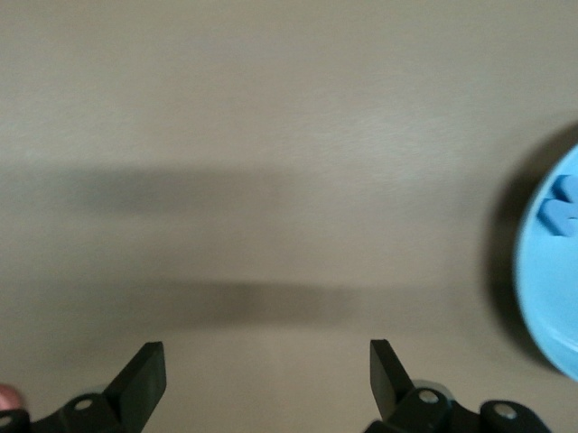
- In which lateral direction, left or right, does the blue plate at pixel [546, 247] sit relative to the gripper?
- right
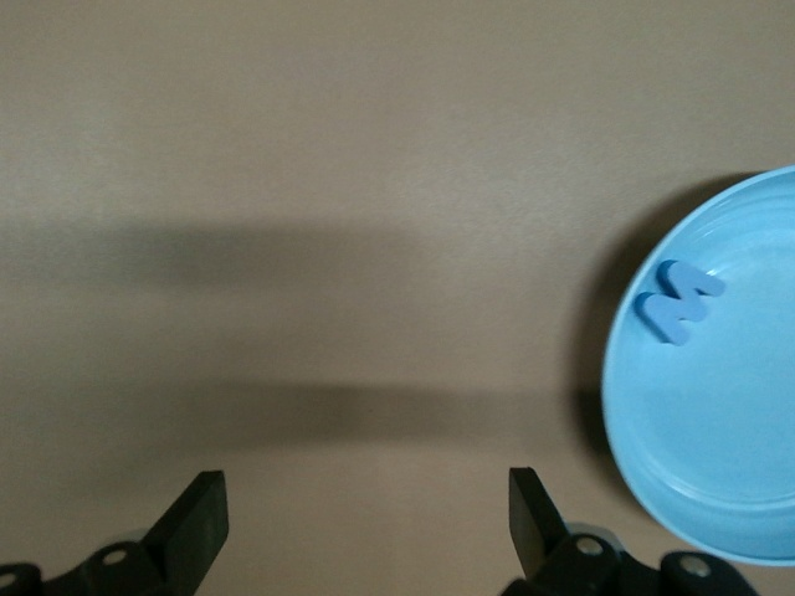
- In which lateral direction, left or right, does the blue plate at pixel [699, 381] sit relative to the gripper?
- right
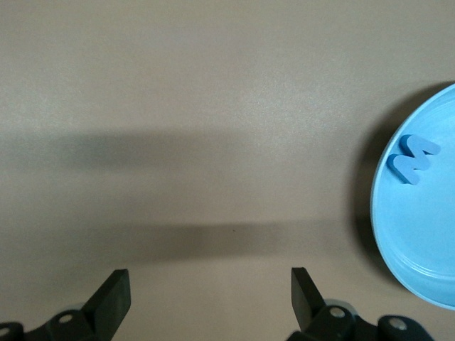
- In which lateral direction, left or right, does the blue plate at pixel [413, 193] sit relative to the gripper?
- right
